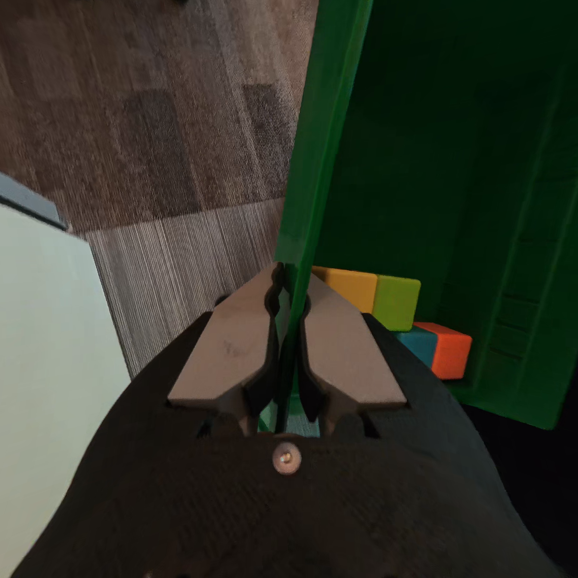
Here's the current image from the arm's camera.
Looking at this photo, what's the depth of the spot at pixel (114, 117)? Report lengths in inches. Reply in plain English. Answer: From the lens, the spot at pixel (114, 117) is about 35.8 inches away.
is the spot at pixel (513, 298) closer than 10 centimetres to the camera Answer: Nope
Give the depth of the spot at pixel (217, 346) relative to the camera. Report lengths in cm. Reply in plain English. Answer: The distance between the lens and the spot at pixel (217, 346) is 8.0 centimetres.
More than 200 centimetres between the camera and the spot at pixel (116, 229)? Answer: Nope
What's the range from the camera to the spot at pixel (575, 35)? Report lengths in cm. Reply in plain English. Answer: The spot at pixel (575, 35) lies at roughly 16.6 centimetres from the camera.
